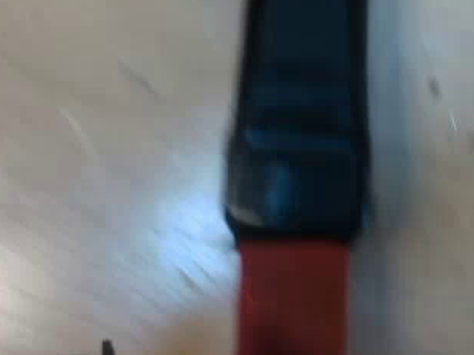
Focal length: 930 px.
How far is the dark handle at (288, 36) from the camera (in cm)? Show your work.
Physical span ≈ 2.0 cm
Edges: (245, 35), (364, 39)
Span in the image = √((364 − 245)² + (39 − 35)²) = 119 px
Distance from the camera = focal length × physical span / span in the image = 930 × 2.0 / 119 = 15.6 cm
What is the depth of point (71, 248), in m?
0.178
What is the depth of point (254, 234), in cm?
15.3
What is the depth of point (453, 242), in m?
0.185
